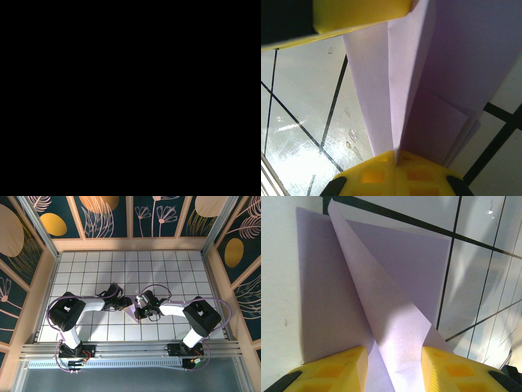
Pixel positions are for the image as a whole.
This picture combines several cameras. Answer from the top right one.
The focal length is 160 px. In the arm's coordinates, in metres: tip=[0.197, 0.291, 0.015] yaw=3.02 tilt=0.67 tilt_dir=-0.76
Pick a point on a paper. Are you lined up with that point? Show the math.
Paper: at (403, 81)
Spot straight below the gripper: (399, 155)
Gap right in the image ~ 0.004 m
Gap up in the image ~ 0.045 m
Image right, in the arm's axes = (cos(yaw), sin(yaw)) = (cos(3.02), sin(3.02)) = (-0.993, 0.121)
Image up, in the arm's axes = (-sin(yaw), cos(yaw)) = (-0.121, -0.993)
Move = gap right * image right + gap up * image up = 0.004 * (-0.993, 0.121) + 0.045 * (-0.121, -0.993) = (-0.009, -0.044) m
Goal = tip + move = (0.197, 0.291) + (-0.009, -0.044) = (0.188, 0.247) m
Length of the move = sqrt((-0.009)**2 + (-0.044)**2) = 0.045 m
Lined up (within 0.02 m)? 0.045 >= 0.02, so no
